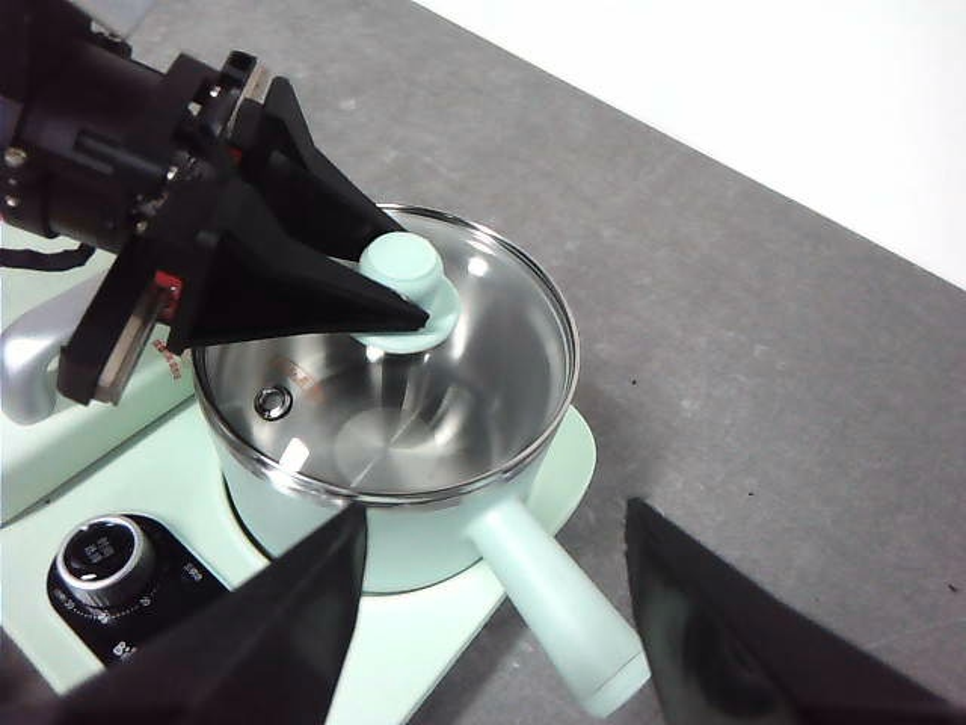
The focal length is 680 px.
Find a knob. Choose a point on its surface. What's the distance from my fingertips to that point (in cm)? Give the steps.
Where the fingertips would meet: at (500, 523), depth ≈ 12.3 cm
Knob: at (106, 558), depth ≈ 27.9 cm
Ahead = object depth - fingertip depth = 27.9 - 12.3 = 15.6 cm
Right of the fingertips ≈ -15.9 cm
Down from the fingertips ≈ 5.1 cm
Distance = √(ahead² + right² + down²) = √(15.6² + (-15.9)² + 5.1²) = 22.9 cm
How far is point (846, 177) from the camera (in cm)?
60.4
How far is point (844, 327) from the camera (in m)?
0.54
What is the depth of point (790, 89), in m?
0.59
